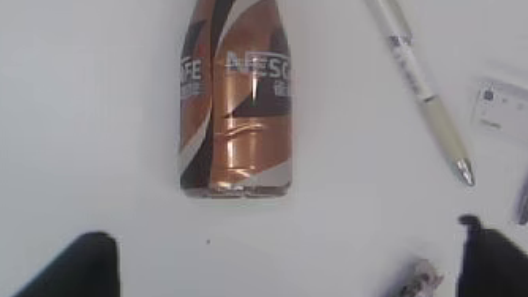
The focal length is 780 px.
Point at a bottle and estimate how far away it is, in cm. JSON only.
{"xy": [234, 59], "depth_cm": 37.7}
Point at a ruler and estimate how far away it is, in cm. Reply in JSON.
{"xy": [519, 114], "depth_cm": 45.1}
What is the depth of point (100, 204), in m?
0.41
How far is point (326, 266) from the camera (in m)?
0.43
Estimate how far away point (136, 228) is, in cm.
41.4
